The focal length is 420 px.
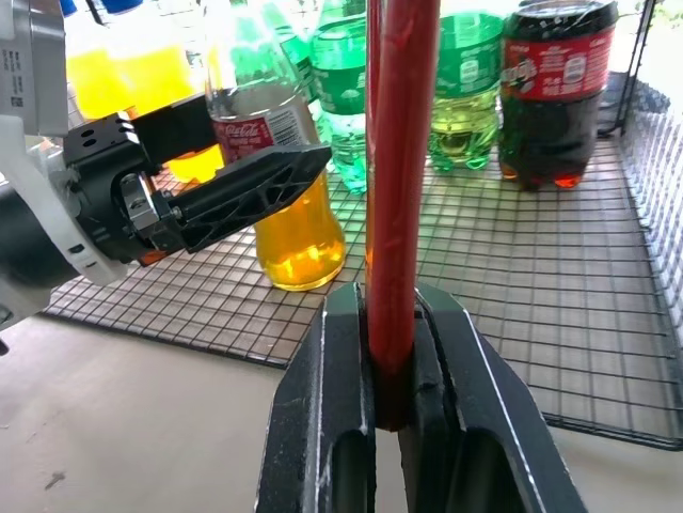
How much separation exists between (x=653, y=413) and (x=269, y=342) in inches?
7.13

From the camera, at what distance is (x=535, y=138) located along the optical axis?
0.878ft

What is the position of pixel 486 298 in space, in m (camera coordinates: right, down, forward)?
(0.083, 0.024, 0.234)

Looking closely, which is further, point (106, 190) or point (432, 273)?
point (432, 273)

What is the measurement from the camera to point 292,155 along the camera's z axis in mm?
171

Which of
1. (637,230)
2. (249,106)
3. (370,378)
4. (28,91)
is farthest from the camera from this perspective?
(637,230)

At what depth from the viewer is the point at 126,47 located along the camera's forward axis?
31.4 centimetres

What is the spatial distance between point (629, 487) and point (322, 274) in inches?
6.84

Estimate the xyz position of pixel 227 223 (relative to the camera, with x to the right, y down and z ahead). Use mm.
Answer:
(-45, -13, 175)

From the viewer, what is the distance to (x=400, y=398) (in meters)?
0.07

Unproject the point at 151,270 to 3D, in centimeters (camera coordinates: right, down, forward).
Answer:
(-13.6, 1.1, 30.7)

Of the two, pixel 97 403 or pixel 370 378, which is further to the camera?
pixel 97 403

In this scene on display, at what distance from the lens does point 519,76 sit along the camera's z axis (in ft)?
0.82

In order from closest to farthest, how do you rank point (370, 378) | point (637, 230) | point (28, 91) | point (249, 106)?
point (370, 378) < point (28, 91) < point (249, 106) < point (637, 230)

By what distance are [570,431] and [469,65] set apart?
0.706 feet

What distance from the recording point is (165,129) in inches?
8.56

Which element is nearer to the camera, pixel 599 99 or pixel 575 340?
pixel 575 340

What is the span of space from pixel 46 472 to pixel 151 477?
0.188 feet

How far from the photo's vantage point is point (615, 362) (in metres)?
0.19

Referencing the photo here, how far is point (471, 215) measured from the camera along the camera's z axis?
29.0cm

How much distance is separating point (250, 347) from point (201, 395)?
0.04m

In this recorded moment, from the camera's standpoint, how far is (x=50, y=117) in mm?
152

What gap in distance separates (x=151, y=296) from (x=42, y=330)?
7.9cm
